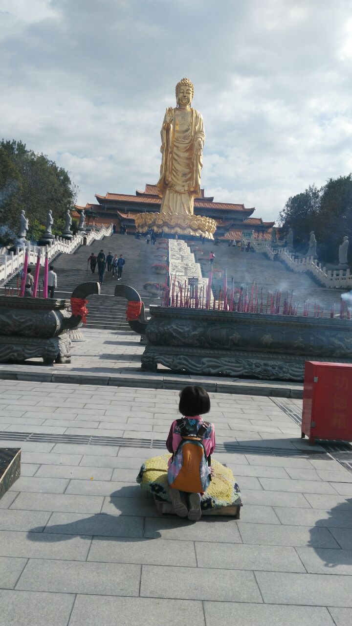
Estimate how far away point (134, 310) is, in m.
8.82
